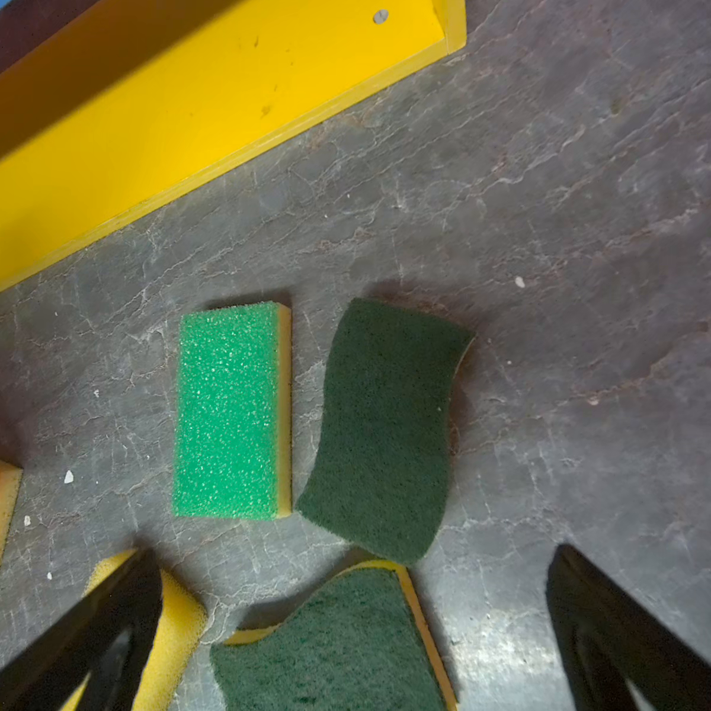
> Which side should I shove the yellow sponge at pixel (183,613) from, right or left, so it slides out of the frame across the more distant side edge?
left
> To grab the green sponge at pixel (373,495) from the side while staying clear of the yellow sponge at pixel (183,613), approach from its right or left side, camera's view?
right
